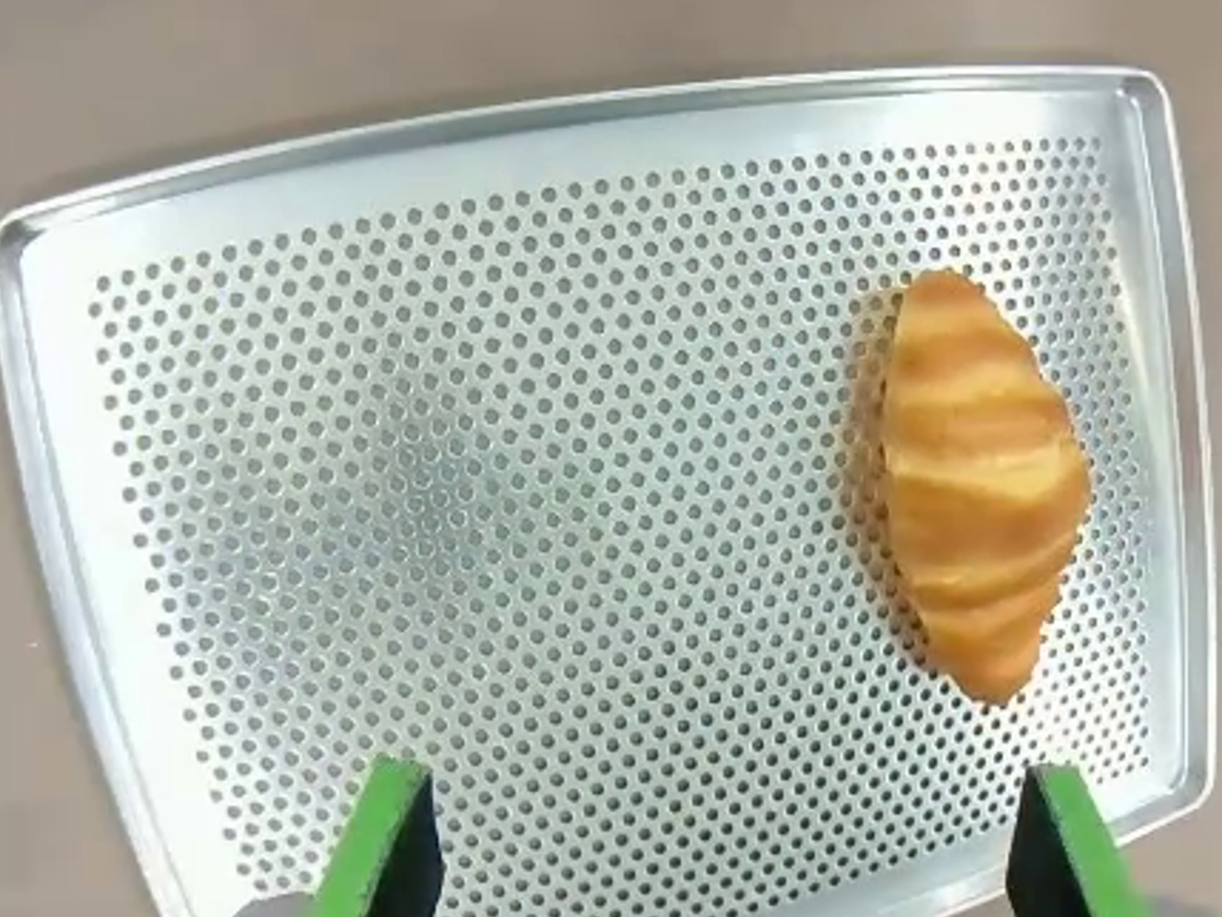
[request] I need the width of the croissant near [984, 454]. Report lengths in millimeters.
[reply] I'd estimate 66 millimeters.
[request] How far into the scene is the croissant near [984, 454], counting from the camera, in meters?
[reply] 0.303 meters or so.
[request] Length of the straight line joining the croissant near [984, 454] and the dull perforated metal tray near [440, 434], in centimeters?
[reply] About 16.3 centimeters, straight-line.
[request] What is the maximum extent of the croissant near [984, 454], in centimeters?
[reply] About 13.8 centimeters, I think.
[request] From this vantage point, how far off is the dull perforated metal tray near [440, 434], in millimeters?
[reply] Somewhere near 300 millimeters.
